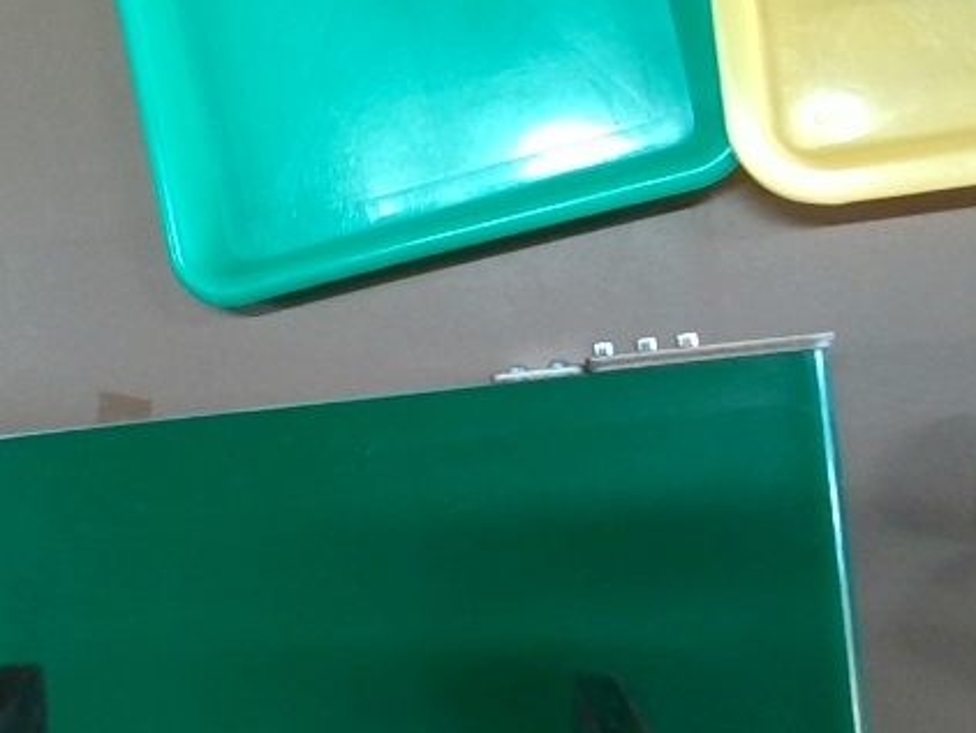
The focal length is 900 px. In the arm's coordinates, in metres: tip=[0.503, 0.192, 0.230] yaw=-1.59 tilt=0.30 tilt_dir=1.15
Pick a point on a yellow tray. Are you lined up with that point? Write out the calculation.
Yellow tray: at (875, 86)
Going straight down, the gripper lands at: (467, 532)
Offset right in the image ~ 0.153 m
Offset up in the image ~ 0.167 m
Image right, in the arm's axes = (cos(yaw), sin(yaw)) = (cos(-1.59), sin(-1.59)) = (-0.019, -1.000)
Image up, in the arm's axes = (-sin(yaw), cos(yaw)) = (1.000, -0.019)
Move = offset right * image right + offset up * image up = 0.153 * (-0.019, -1.000) + 0.167 * (1.000, -0.019) = (0.164, -0.156) m
Goal = tip + move = (0.503, 0.192) + (0.164, -0.156) = (0.667, 0.036) m
Length of the move = sqrt(0.164**2 + (-0.156)**2) = 0.226 m
Lined up (within 0.02 m)? 0.226 >= 0.02, so no
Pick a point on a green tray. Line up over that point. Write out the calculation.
Green tray: at (479, 75)
Going straight down, the gripper lands at: (467, 532)
Offset right in the image ~ -0.002 m
Offset up in the image ~ 0.186 m
Image right, in the arm's axes = (cos(yaw), sin(yaw)) = (cos(-1.59), sin(-1.59)) = (-0.019, -1.000)
Image up, in the arm's axes = (-sin(yaw), cos(yaw)) = (1.000, -0.019)
Move = offset right * image right + offset up * image up = -0.002 * (-0.019, -1.000) + 0.186 * (1.000, -0.019) = (0.186, -0.002) m
Goal = tip + move = (0.503, 0.192) + (0.186, -0.002) = (0.689, 0.190) m
Length of the move = sqrt(0.186**2 + (-0.002)**2) = 0.186 m
Already lined up (within 0.02 m)? 0.186 >= 0.02, so no
